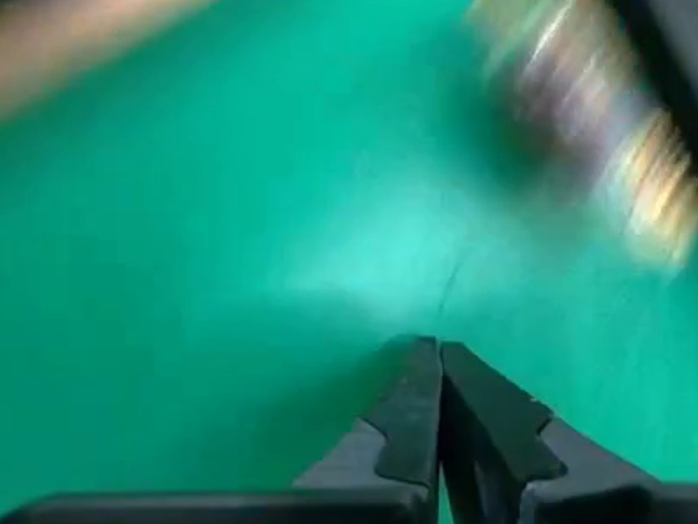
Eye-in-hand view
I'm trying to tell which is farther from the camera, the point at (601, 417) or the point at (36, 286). That's the point at (601, 417).
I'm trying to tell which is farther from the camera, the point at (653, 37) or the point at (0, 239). That's the point at (653, 37).
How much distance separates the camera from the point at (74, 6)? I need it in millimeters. 93 mm or so.
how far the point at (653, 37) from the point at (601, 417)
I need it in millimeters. About 80 mm, straight-line.
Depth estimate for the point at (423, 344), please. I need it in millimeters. The depth is 105 mm.
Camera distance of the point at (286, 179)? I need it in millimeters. 101 mm, roughly.
